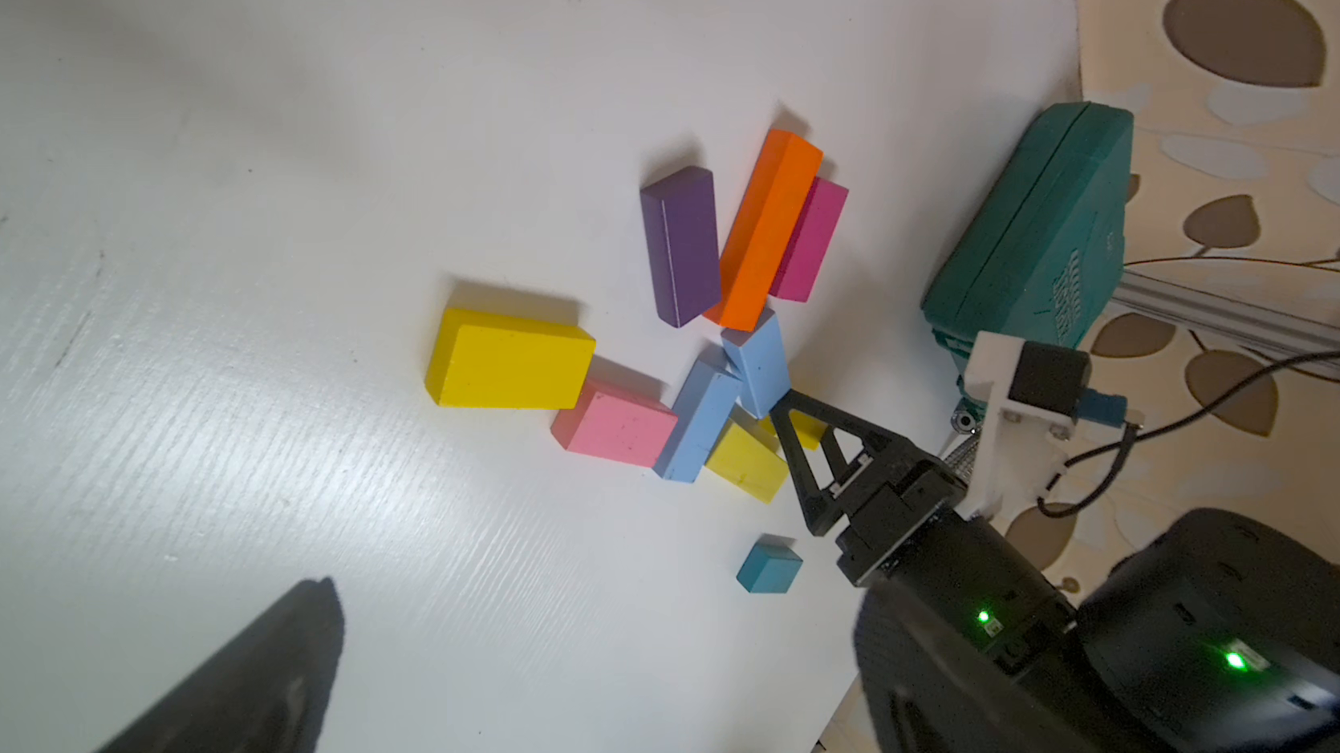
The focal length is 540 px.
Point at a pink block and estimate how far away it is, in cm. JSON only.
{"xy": [619, 425], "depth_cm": 24.2}
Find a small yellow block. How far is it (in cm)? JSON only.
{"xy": [501, 362], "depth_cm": 19.3}
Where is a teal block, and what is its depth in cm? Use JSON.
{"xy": [769, 569], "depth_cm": 39.1}
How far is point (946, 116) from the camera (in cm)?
33.6
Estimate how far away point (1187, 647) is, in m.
0.19
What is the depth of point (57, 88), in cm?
11.8
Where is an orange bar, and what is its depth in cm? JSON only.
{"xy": [785, 172], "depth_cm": 24.7}
